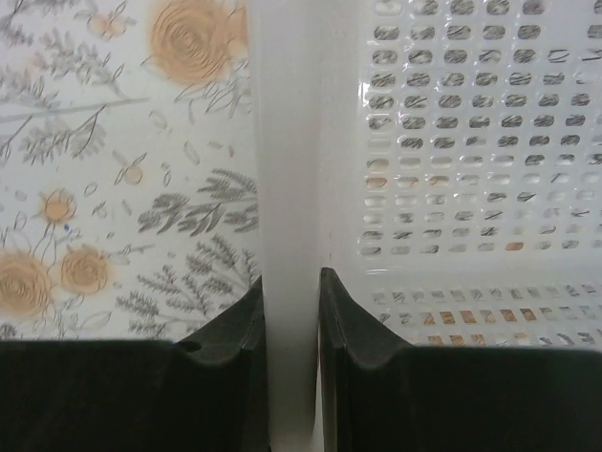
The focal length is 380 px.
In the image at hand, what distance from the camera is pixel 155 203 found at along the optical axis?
8.08 inches

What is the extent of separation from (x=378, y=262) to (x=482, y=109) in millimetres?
100

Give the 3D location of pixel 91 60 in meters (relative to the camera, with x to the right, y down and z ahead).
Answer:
(-0.108, -0.085, 0.191)

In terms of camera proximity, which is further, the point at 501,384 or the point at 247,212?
the point at 247,212

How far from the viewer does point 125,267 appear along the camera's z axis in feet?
0.692

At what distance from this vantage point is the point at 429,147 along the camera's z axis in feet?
0.675

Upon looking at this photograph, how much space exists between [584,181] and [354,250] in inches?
5.38

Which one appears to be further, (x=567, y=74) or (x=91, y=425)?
(x=567, y=74)

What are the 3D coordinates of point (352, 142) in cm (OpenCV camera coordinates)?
(2.8, -4.5, 20.4)

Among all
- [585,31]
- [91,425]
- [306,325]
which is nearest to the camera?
[91,425]

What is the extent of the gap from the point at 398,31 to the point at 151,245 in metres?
0.173

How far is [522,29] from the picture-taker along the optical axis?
0.616 feet

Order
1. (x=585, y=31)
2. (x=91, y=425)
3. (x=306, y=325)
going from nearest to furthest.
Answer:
1. (x=91, y=425)
2. (x=306, y=325)
3. (x=585, y=31)

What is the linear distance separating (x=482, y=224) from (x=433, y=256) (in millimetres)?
33

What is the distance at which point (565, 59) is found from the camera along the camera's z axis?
7.56 inches

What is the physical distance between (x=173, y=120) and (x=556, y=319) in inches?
9.22

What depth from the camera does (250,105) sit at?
0.643ft

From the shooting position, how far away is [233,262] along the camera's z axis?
21.2cm

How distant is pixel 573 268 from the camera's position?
0.723 ft

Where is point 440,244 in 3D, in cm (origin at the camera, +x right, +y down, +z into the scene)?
(8.1, 1.1, 21.9)

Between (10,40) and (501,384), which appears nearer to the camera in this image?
(501,384)

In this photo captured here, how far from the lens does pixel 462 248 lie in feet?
0.721

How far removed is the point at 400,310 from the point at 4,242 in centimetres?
22.5
